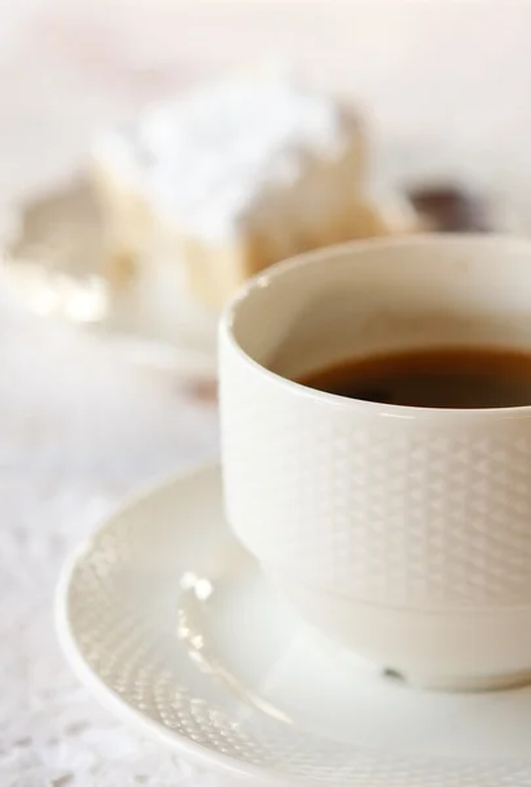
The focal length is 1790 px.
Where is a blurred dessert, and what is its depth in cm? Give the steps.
Position in the image: (236, 182)
Endpoints: (100, 201), (365, 164)
Size in the image = sqrt((365 - 100)**2 + (201 - 164)**2) = 268 px
Physical size ~ 7.0 cm
Distance = focal length * physical size / size in the image = 1790 * 7.0 / 268 = 46.8 cm
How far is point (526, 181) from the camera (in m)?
0.568
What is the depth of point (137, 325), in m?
0.450
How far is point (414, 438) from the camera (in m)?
0.305
